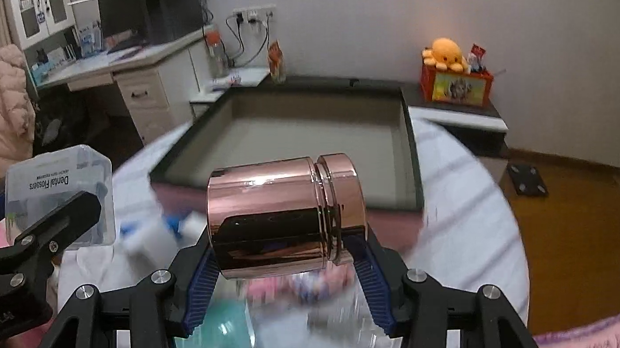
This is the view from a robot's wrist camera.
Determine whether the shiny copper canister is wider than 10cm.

nope

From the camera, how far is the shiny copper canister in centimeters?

9.1cm

